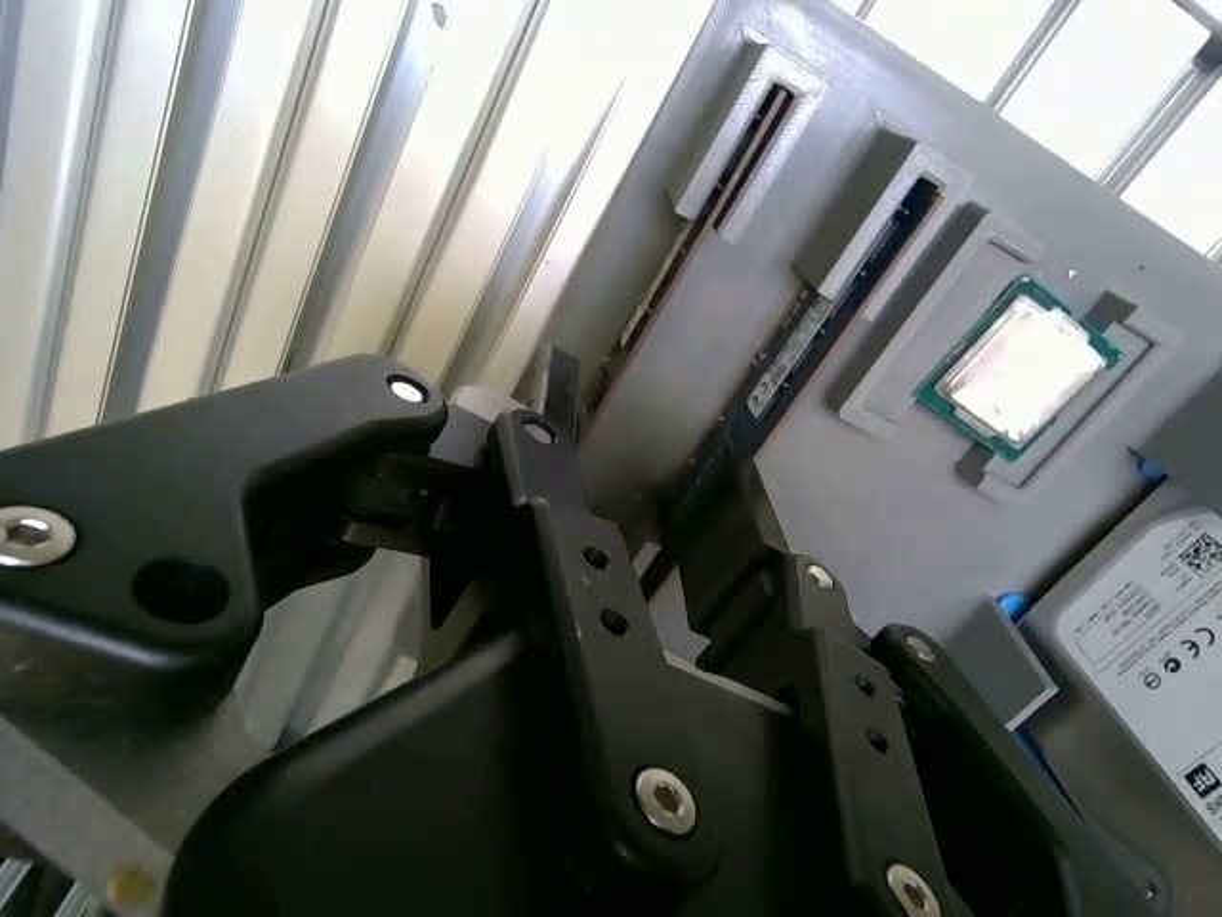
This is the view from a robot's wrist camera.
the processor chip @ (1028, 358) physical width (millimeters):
36
